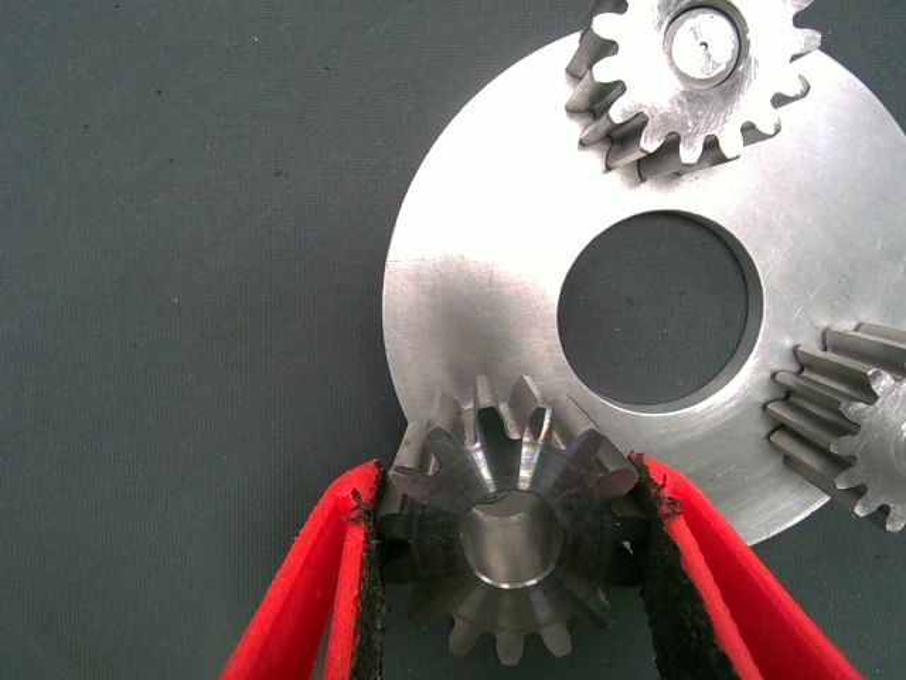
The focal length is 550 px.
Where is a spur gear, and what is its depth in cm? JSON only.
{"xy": [841, 435], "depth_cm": 11.5}
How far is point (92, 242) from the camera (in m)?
0.140
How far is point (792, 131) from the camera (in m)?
0.126
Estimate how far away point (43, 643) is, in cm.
16.0
